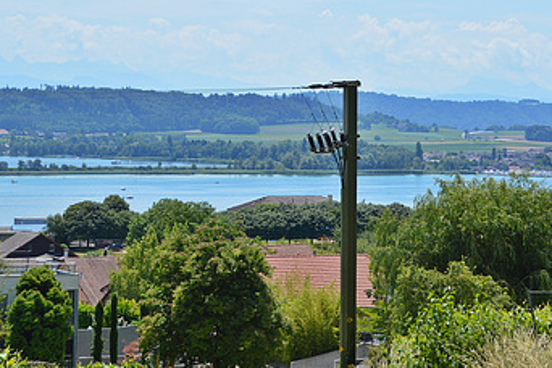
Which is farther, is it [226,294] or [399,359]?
[226,294]

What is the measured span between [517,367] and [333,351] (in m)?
32.9

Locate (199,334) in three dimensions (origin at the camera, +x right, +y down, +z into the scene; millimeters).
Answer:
(-2290, 4572, 27478)

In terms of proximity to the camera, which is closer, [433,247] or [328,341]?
[433,247]

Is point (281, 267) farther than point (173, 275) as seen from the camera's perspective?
Yes

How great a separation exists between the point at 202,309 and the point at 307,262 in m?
25.1

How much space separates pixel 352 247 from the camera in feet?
63.0

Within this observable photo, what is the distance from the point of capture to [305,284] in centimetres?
4225

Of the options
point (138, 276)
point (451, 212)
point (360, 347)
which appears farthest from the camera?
point (138, 276)

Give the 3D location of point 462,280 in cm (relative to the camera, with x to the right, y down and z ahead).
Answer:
(474, 245, 2224)

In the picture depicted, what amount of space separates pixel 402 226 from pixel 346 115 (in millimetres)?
10500

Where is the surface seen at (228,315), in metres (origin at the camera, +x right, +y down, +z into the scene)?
(-1.43, 4.04, 27.74)

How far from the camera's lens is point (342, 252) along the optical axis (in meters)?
19.7

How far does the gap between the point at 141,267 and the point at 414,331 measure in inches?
2116

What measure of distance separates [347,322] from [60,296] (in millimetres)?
25437

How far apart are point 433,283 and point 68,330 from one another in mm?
22838

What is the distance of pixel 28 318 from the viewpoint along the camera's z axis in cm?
4101

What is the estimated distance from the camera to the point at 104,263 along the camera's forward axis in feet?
256

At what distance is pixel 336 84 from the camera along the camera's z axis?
63.5ft

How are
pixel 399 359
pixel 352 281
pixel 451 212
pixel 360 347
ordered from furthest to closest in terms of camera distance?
pixel 360 347
pixel 451 212
pixel 352 281
pixel 399 359

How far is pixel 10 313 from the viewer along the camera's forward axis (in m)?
41.3

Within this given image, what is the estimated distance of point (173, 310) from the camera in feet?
90.5

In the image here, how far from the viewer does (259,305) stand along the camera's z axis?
28.1 metres
